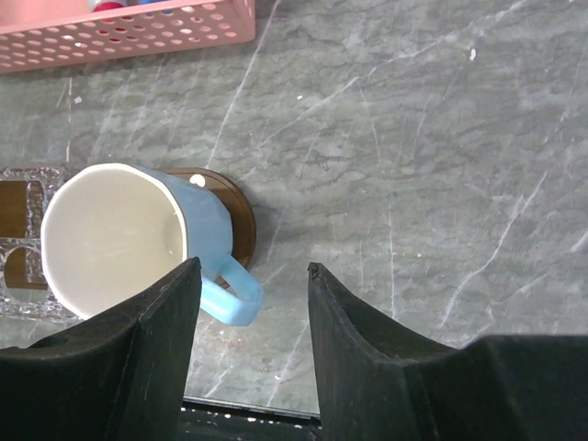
### How far is the light blue mug seen at <109, 239> from me, looking through this camera?
around 23.1 centimetres

### depth of point <402, 187>
around 30.6 centimetres

### What distance is there between point <140, 220> and point <333, 207>?
around 14.4 centimetres

### Which is closer to where the photo was taken from, point <394, 42> or point <115, 413>?
point <115, 413>

### Tell me the distance between the camera and point <166, 269>.
around 27.8 centimetres

